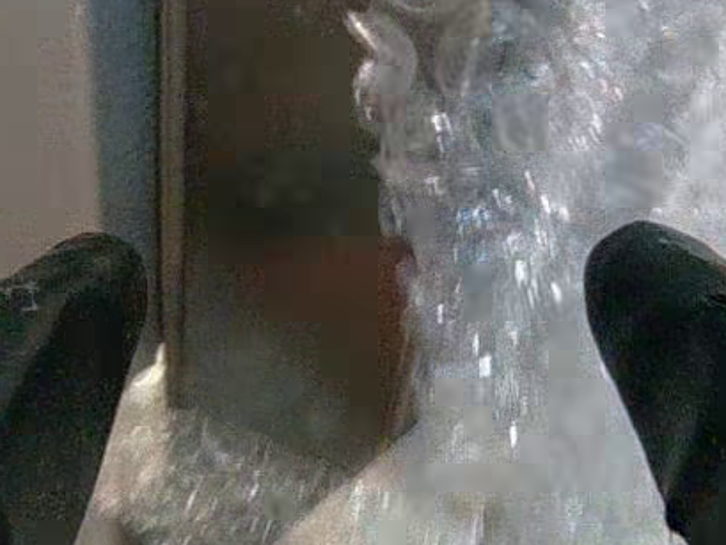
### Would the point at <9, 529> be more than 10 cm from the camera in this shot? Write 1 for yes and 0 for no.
0

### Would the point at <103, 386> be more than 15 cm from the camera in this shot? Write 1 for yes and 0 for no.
0

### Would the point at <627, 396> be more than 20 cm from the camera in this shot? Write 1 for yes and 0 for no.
0

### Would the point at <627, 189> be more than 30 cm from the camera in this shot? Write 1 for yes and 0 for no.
0

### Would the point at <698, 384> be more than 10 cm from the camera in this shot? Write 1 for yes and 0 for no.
0

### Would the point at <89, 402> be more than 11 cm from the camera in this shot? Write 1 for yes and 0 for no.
0

